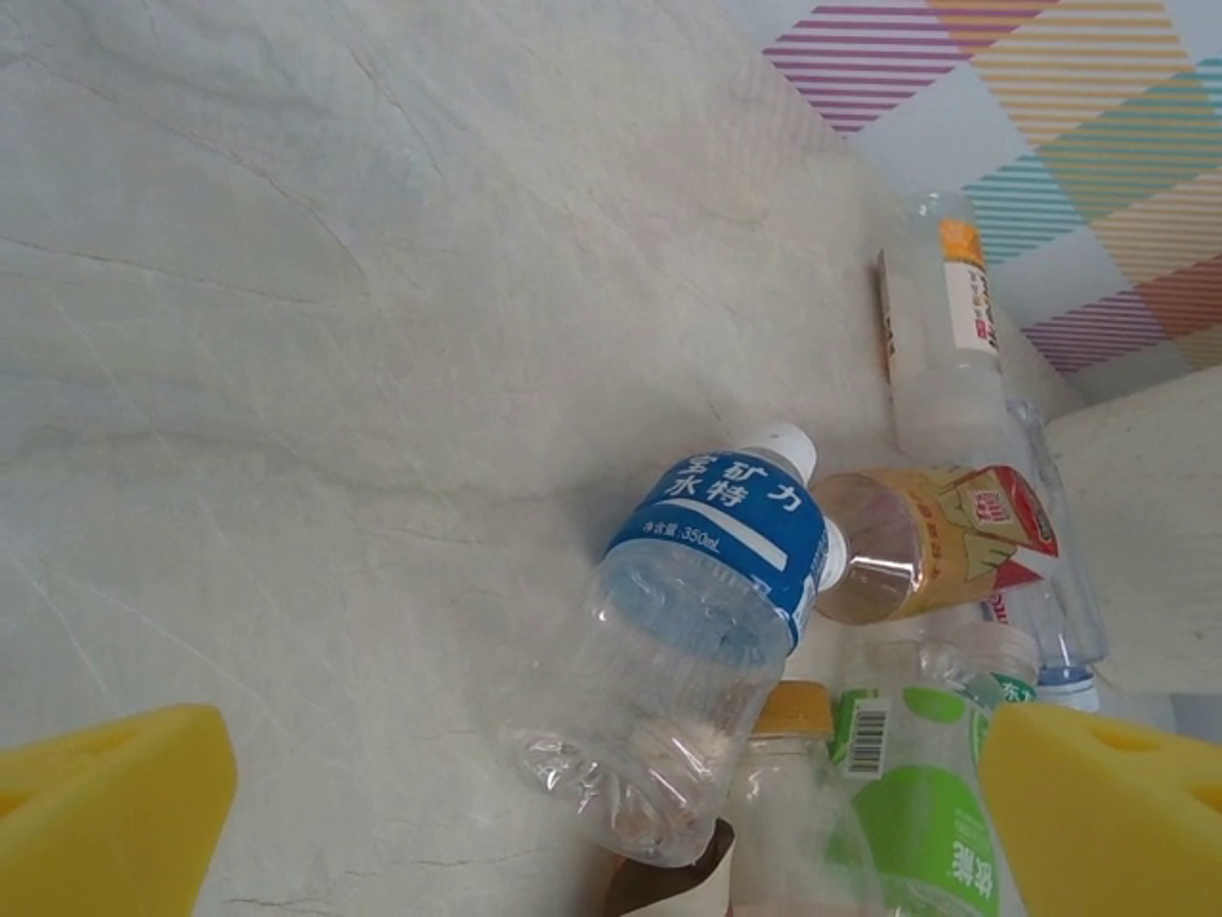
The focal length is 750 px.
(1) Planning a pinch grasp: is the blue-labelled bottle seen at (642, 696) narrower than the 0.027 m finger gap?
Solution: no
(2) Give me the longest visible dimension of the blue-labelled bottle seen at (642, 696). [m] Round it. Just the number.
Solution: 0.16
